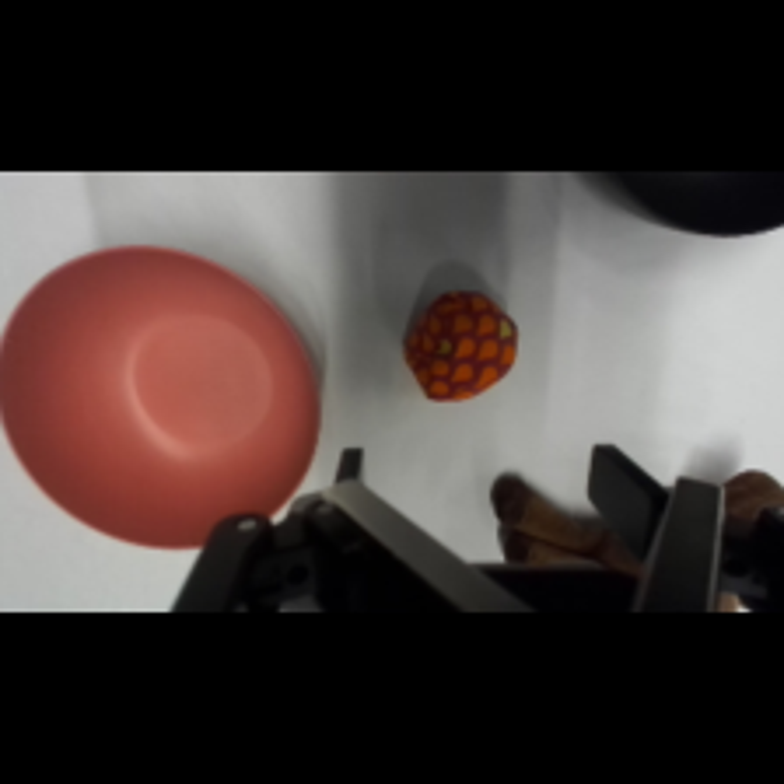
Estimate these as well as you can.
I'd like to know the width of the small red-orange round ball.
66 millimeters.
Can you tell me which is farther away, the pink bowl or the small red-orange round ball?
The pink bowl.
